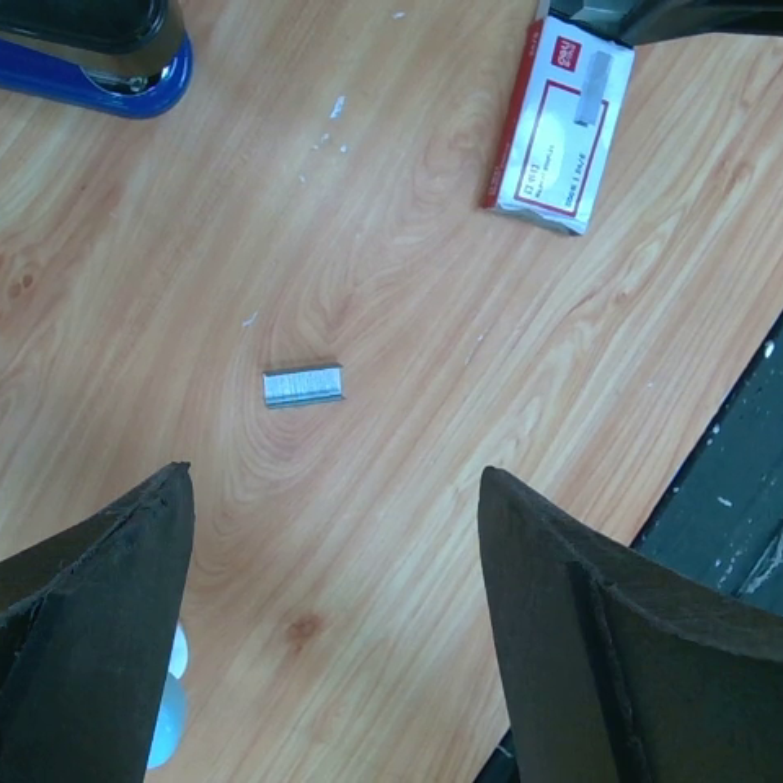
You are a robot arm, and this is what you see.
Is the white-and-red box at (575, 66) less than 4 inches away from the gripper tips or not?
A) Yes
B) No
B) No
